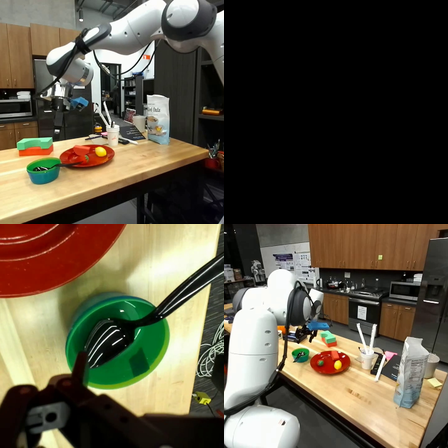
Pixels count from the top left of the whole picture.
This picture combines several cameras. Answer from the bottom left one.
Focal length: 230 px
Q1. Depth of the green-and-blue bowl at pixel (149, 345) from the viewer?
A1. 28.4 cm

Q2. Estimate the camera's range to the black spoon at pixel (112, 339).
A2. 26.6 cm

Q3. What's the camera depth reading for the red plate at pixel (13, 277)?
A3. 22.0 cm

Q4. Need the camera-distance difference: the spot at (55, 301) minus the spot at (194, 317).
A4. -7.1 cm

